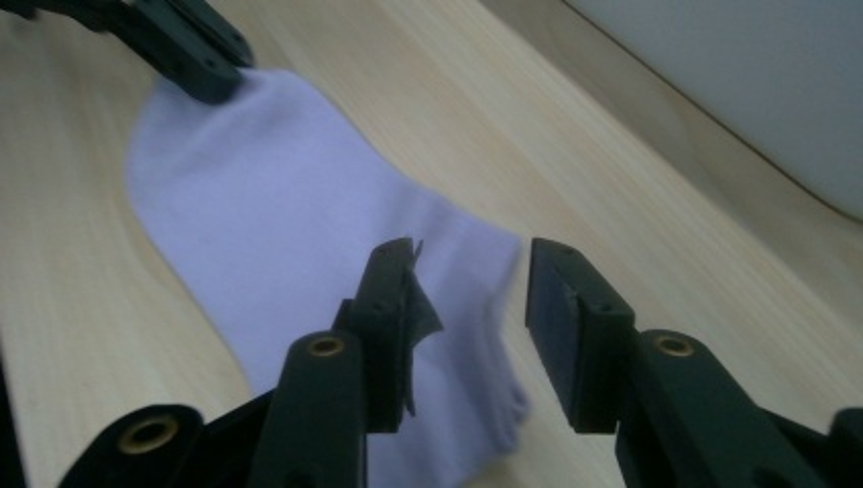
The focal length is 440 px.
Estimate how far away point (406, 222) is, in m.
0.161
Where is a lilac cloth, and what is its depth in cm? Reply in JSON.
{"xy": [271, 198], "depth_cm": 16.9}
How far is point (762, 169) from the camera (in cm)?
16.5
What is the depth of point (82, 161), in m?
0.181
